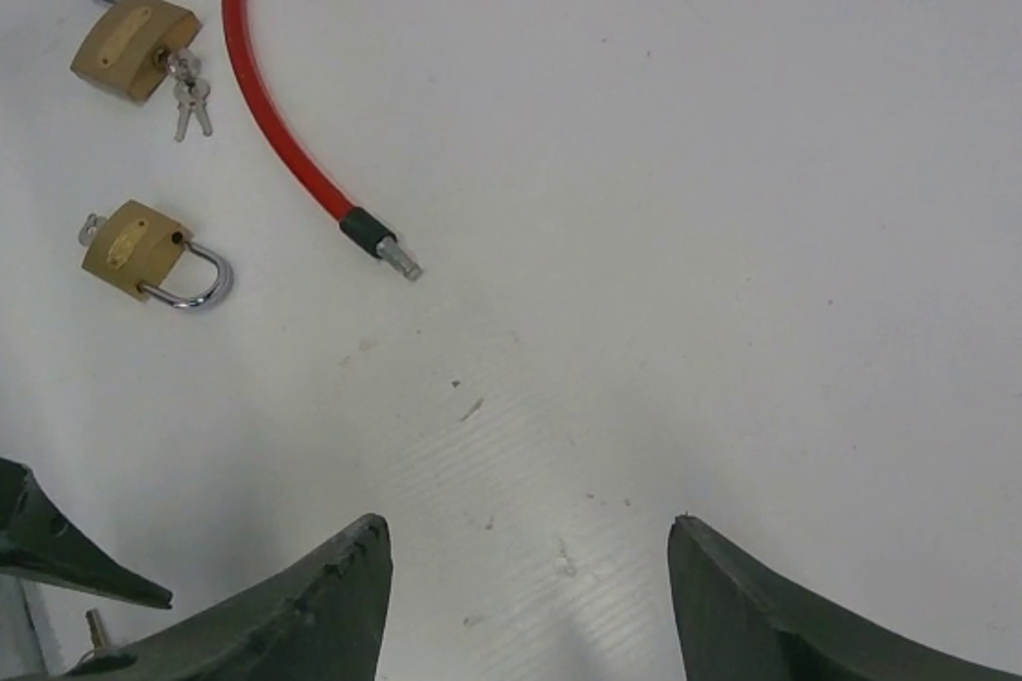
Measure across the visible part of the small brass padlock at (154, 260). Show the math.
Actual size ≈ 4.6 cm
Edge pixels: (136, 298), (174, 222)
Apparent size = √((174 - 136)² + (298 - 222)²) = 85 px
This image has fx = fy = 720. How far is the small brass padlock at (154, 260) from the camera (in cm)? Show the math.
Distance from the camera = focal length · actual size / apparent size = 720 · 4.6 / 85 = 39.0 cm
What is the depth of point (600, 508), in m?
0.32
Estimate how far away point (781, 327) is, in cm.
33.0
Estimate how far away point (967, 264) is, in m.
0.32
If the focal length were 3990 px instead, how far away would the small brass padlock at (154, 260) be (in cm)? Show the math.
Distance from the camera = focal length · actual size / apparent size = 3990 · 4.6 / 85 = 215.9 cm
